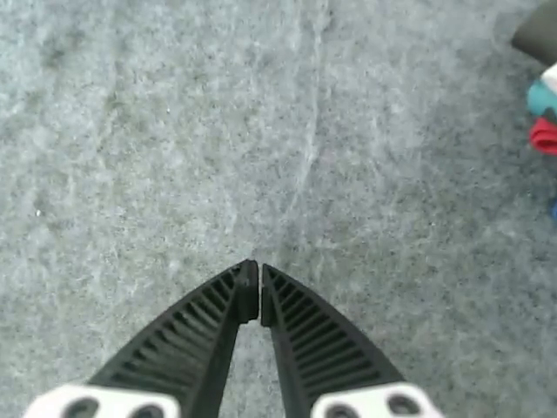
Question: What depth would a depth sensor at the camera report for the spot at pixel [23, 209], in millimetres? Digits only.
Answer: 175

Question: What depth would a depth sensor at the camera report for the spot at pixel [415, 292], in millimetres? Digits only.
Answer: 152

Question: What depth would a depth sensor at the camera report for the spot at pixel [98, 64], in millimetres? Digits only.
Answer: 177

